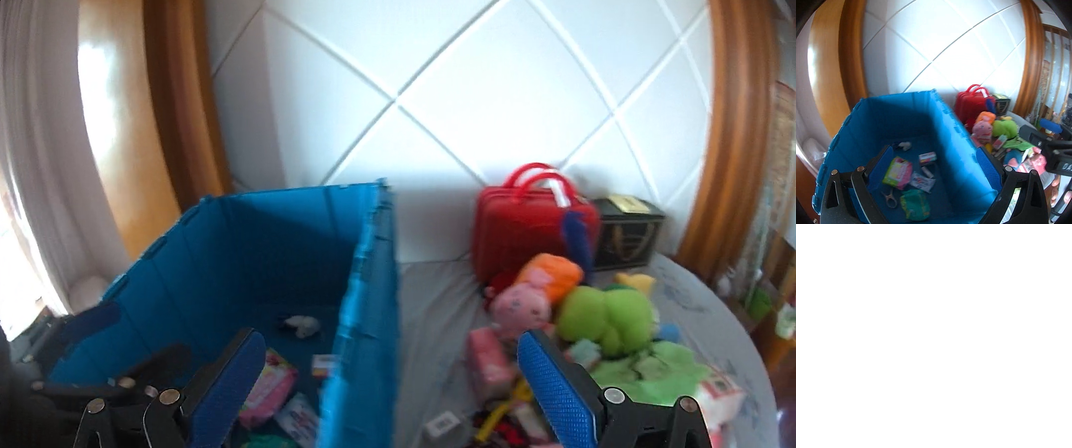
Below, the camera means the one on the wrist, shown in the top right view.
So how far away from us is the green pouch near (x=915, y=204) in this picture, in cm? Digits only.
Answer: 29.2
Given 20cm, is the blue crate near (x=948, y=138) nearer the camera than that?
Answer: No.
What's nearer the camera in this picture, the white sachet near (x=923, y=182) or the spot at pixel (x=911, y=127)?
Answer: white sachet near (x=923, y=182)
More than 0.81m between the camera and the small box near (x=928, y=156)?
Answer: No.
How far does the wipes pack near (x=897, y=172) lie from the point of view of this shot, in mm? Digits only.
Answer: 388
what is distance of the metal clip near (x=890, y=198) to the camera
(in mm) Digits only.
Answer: 314
